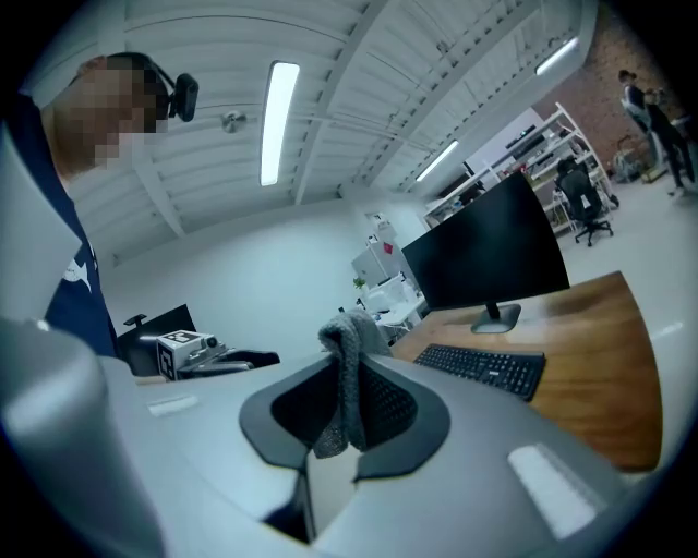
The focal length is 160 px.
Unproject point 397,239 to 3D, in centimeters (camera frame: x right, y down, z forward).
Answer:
(87.3, -62.5, 294.2)

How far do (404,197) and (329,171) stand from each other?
2.135 metres

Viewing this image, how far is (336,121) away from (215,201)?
5.699 feet

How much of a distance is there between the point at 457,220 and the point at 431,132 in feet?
10.740

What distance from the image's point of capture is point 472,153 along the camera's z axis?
3.031 meters

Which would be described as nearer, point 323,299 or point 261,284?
point 261,284

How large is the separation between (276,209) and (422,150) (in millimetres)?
3169

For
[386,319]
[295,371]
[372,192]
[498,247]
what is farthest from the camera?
[372,192]

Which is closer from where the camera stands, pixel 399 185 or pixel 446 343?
pixel 446 343

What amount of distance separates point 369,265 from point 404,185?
2970 millimetres

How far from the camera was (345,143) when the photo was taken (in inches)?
78.26

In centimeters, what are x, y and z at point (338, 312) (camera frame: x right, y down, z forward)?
(-15.6, 52.8, 216.9)

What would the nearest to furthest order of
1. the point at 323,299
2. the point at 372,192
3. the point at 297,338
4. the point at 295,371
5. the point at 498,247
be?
the point at 295,371 → the point at 498,247 → the point at 297,338 → the point at 323,299 → the point at 372,192

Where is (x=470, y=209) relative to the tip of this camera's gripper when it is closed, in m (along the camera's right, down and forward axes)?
(0.406, -0.263, 0.349)

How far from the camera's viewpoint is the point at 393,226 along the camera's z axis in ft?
9.956

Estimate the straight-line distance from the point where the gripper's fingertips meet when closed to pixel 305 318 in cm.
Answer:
200.1

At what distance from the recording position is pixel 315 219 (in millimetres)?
2503

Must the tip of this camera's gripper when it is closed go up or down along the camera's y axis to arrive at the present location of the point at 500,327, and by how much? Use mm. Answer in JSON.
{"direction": "down", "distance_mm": 146}

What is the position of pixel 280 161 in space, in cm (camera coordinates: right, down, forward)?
(-87.7, -140.7, 176.0)

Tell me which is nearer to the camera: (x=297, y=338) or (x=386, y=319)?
(x=386, y=319)

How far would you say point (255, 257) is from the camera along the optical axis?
1.935 metres

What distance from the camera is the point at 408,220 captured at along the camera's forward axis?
11.109 ft

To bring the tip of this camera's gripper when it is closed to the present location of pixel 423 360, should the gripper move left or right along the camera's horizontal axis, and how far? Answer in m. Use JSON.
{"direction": "right", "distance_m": 0.290}

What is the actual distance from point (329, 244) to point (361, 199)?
3.775 feet

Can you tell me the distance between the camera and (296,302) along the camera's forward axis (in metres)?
1.977

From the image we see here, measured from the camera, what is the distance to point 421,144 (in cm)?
260.2

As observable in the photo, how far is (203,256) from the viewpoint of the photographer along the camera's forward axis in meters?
1.642
